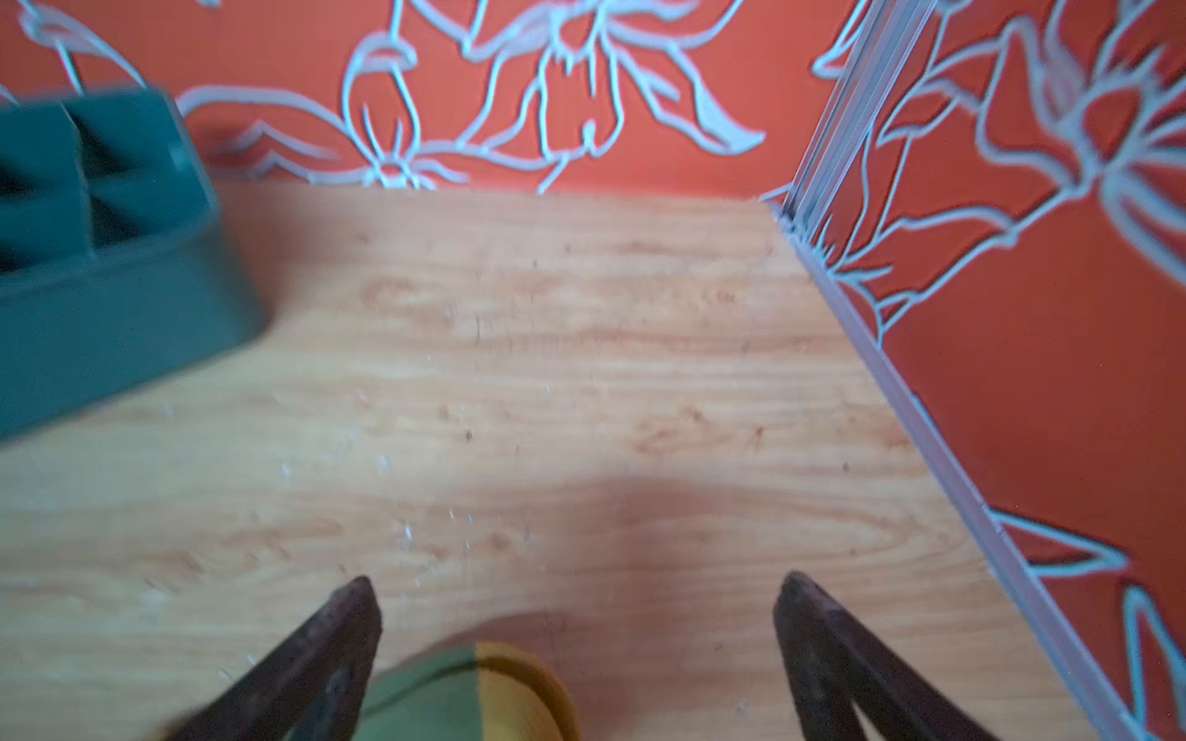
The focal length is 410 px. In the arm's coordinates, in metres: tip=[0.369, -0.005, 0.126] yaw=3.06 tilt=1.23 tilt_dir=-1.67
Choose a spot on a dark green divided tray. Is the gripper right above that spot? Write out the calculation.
Dark green divided tray: at (97, 322)
Spot straight below the gripper: (562, 678)
Gap right in the image ~ -0.246 m
Gap up in the image ~ 0.133 m
Image right, in the arm's axes = (cos(yaw), sin(yaw)) = (cos(3.06), sin(3.06)) = (-0.997, 0.082)
Image up, in the arm's axes = (-sin(yaw), cos(yaw)) = (-0.082, -0.997)
Move = gap right * image right + gap up * image up = -0.246 * (-0.997, 0.082) + 0.133 * (-0.082, -0.997) = (0.234, -0.153) m
Goal = tip + move = (0.369, -0.005) + (0.234, -0.153) = (0.603, -0.158) m
Distance to move = sqrt(0.234**2 + (-0.153)**2) = 0.280 m
Lined up (within 0.02 m)? 0.280 >= 0.02, so no
